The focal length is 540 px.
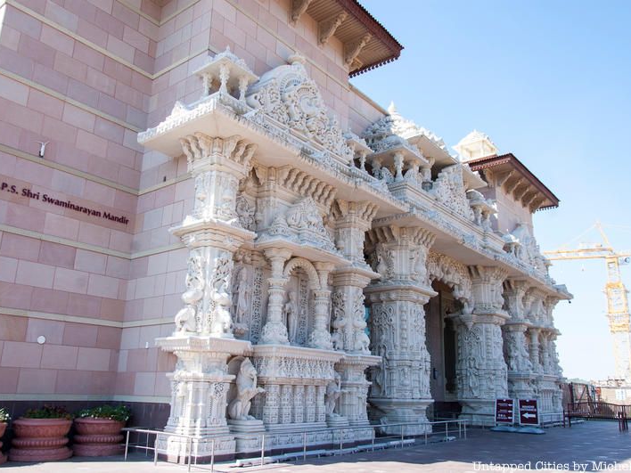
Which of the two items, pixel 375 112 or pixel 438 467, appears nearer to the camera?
pixel 438 467

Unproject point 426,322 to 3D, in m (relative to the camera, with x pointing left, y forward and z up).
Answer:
(-4.31, 20.86, -3.32)

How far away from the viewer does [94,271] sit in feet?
35.4

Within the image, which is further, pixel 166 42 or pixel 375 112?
pixel 375 112

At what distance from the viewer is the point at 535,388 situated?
20888 millimetres

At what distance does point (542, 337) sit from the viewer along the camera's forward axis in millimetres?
23709

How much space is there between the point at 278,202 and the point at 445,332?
41.9 feet

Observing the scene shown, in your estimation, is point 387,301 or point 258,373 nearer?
point 258,373

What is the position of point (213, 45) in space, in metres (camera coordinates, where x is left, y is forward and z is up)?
(2.11, 11.23, 3.94)

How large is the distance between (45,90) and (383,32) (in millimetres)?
9220

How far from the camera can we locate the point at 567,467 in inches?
369

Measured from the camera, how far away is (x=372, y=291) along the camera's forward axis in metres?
15.0

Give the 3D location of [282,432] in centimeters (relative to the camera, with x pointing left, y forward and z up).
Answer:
(59, 989, -358)

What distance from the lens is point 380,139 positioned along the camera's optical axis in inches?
635

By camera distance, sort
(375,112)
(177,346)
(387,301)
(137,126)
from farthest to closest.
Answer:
(375,112) → (387,301) → (137,126) → (177,346)

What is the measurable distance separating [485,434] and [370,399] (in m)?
4.13

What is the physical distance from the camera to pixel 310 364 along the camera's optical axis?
10764mm

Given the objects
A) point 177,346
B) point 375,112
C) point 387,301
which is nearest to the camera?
point 177,346

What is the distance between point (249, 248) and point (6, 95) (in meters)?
5.20

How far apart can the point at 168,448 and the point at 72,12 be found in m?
8.82

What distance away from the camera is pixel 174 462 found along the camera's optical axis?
338 inches

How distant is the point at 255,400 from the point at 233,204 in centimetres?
368

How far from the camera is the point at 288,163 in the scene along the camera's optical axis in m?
11.2
